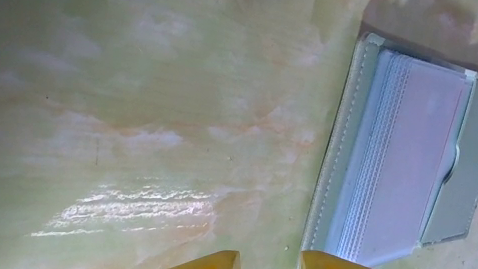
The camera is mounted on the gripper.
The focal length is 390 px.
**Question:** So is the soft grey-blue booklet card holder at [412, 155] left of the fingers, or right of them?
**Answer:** Right.

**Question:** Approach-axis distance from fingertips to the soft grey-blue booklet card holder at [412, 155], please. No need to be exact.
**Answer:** Roughly 3 inches.

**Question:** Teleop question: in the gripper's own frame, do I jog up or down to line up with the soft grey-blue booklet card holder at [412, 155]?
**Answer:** Down.

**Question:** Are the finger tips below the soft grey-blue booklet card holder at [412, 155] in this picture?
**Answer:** Yes.

